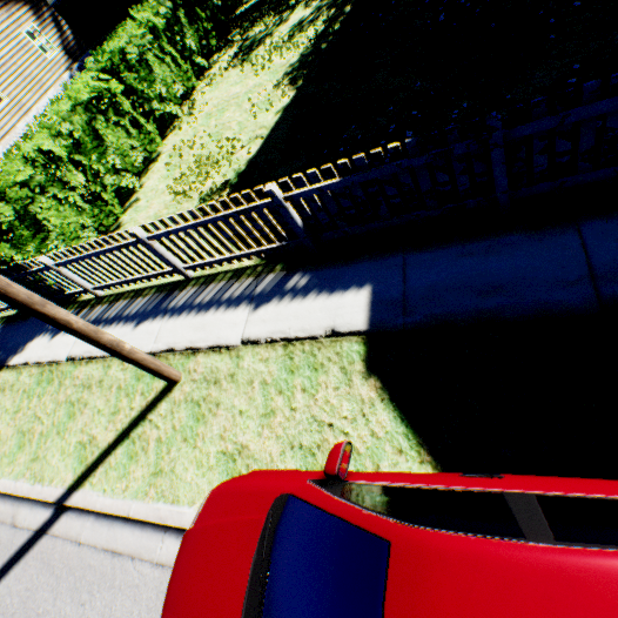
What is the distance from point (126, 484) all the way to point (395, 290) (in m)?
4.06

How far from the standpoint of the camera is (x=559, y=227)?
3824 millimetres

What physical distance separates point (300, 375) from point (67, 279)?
18.2 feet

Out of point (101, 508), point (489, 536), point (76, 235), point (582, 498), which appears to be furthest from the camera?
point (76, 235)

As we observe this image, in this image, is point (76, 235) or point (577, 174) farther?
point (76, 235)

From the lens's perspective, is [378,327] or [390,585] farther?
[378,327]

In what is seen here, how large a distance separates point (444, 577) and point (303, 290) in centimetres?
376

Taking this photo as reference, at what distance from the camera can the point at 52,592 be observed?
4645 mm

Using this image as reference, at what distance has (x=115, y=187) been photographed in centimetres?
904

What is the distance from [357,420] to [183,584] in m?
1.92

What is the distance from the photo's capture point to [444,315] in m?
3.94

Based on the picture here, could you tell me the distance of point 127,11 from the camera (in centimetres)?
2823

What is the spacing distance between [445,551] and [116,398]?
5.33 m

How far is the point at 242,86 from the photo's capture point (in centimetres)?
1042

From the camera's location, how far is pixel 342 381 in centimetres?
411

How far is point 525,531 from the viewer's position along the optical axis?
1653 mm

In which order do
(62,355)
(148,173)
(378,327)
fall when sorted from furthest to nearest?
(148,173)
(62,355)
(378,327)

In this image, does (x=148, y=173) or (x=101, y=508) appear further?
(x=148, y=173)

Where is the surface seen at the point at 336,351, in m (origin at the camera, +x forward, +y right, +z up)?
(4.33, 0.32, -0.48)

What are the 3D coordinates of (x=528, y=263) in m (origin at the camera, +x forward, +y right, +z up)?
(3.79, 2.24, 0.47)

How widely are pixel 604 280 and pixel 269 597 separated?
3.69 meters

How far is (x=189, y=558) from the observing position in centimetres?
295

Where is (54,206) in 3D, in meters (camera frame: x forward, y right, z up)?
(7.78, -5.27, 2.15)
